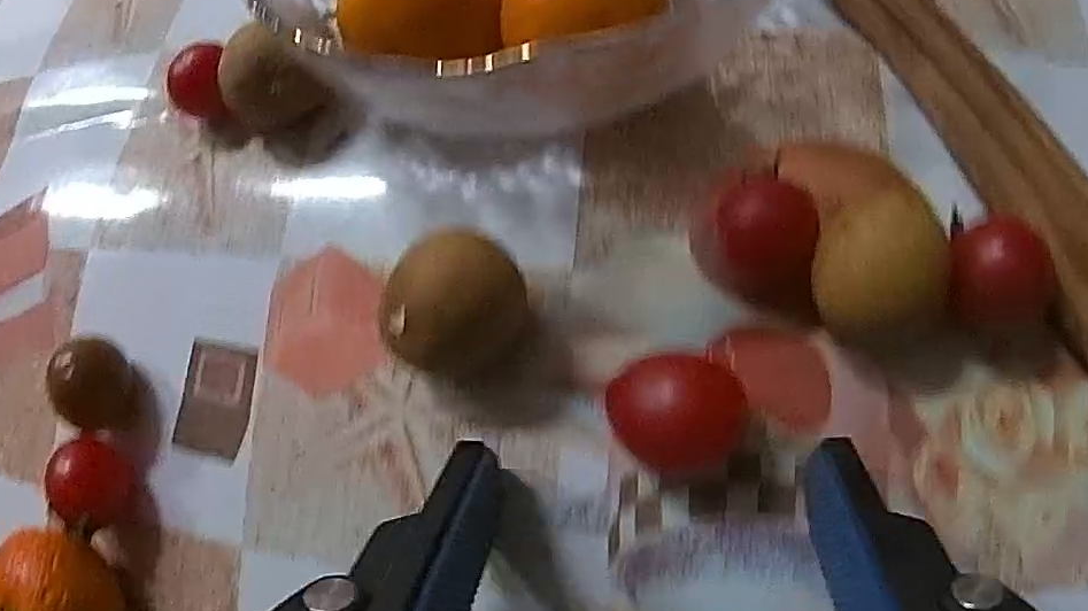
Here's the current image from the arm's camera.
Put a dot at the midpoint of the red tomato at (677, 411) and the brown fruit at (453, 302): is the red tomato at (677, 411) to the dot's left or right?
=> right
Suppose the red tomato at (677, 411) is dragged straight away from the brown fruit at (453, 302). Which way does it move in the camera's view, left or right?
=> right
